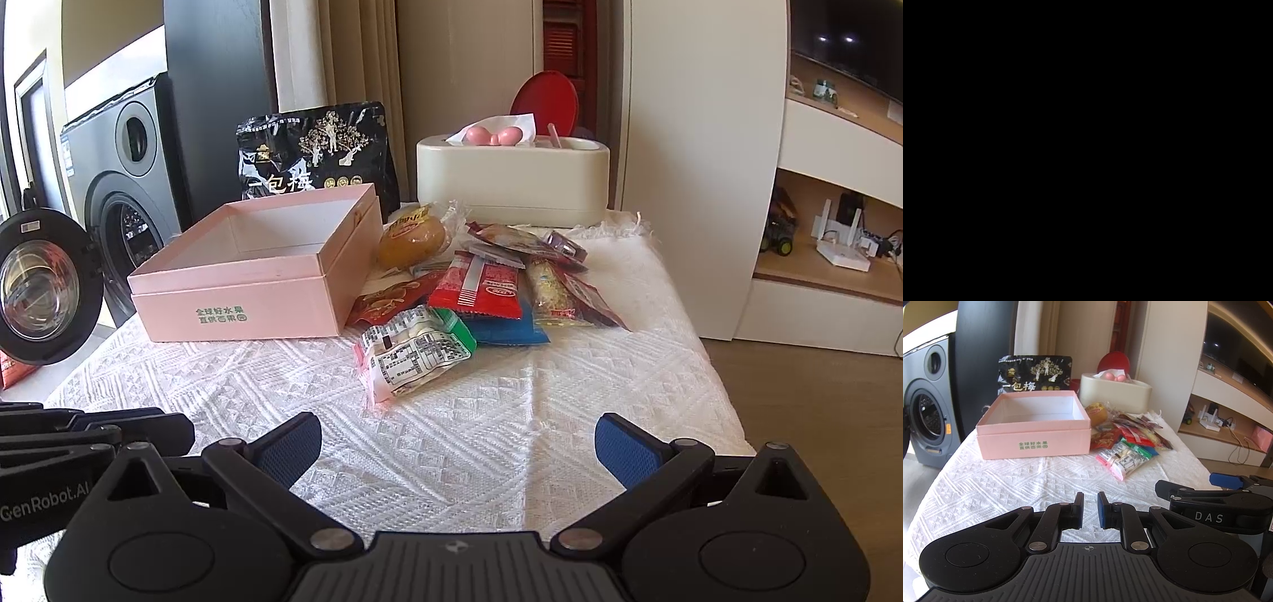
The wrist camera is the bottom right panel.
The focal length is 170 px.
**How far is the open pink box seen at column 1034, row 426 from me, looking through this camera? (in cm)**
27.3 centimetres

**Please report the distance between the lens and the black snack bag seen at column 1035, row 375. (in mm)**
477 millimetres

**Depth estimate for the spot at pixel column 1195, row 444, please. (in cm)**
130.1 centimetres

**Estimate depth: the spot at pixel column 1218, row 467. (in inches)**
52.1 inches

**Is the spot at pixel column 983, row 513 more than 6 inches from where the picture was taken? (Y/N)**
Y

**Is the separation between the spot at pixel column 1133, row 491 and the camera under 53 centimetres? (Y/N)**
Y

